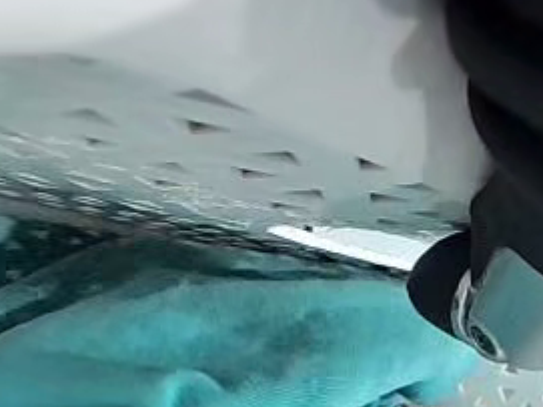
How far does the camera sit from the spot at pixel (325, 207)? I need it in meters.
0.105 m
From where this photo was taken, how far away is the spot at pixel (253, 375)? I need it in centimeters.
15.2 cm
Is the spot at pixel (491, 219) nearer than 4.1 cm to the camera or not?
no
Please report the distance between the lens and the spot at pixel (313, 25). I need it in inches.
2.4 in
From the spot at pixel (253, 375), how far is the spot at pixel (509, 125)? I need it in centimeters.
10.5 cm
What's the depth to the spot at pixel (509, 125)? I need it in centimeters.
6.6 cm
